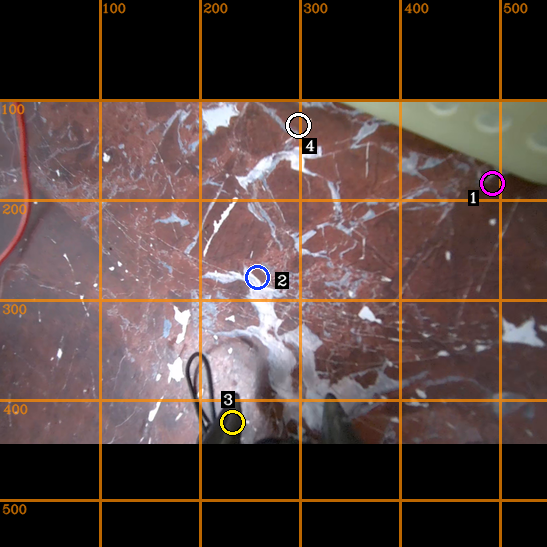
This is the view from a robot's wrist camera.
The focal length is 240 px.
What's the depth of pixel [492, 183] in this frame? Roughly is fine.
I'd say 0.09 metres.

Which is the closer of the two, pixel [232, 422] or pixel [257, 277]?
It looks like pixel [232, 422] is nearer.

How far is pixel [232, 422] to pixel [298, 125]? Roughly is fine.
That's roughly 0.12 metres.

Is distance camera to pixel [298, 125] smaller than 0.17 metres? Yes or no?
Yes

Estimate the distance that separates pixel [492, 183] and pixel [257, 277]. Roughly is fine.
0.10 metres

